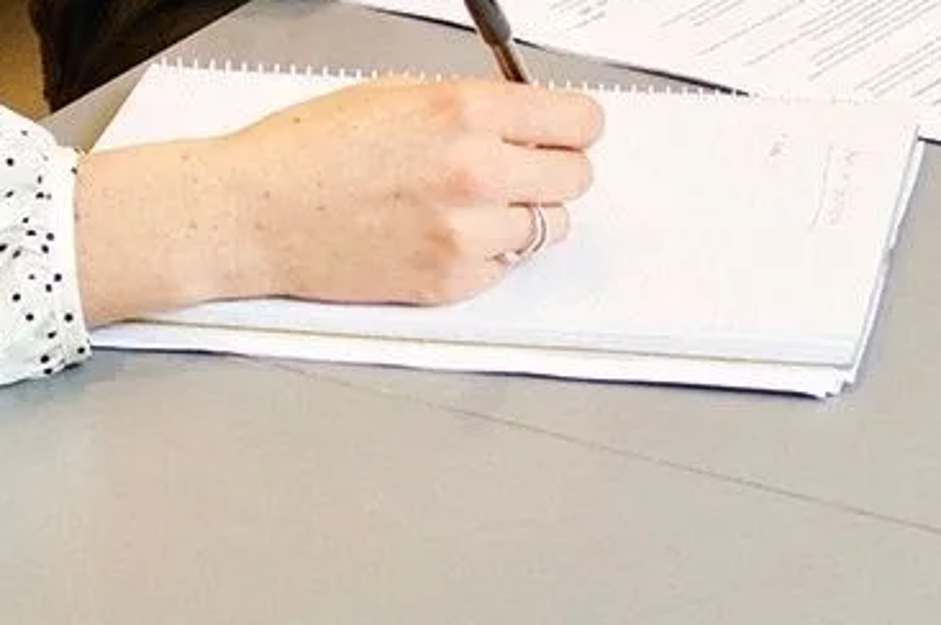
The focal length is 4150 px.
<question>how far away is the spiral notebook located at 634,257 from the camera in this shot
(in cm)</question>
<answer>Maybe 130.1 cm.</answer>
